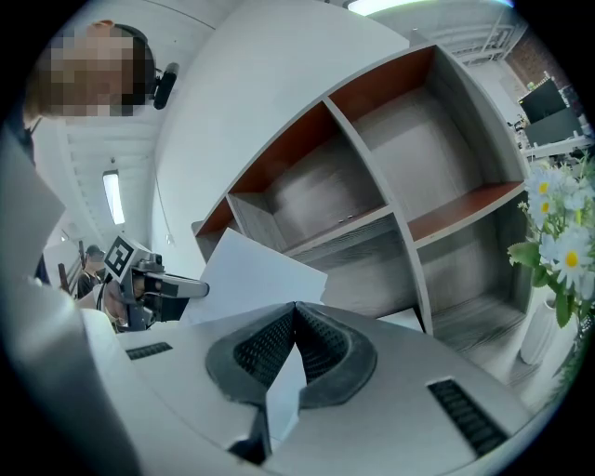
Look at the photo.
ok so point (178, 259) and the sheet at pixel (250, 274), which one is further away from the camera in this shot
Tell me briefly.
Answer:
Point (178, 259) is the more distant one.
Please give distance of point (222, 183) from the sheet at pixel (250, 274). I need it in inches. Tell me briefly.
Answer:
It's about 20.2 in.
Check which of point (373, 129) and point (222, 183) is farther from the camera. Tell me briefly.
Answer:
point (222, 183)
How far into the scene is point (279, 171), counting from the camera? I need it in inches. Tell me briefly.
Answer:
Looks like 14.8 in.
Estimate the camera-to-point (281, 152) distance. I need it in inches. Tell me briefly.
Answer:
It's 11.4 in away.
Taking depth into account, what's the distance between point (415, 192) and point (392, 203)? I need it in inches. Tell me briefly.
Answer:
About 6.1 in apart.
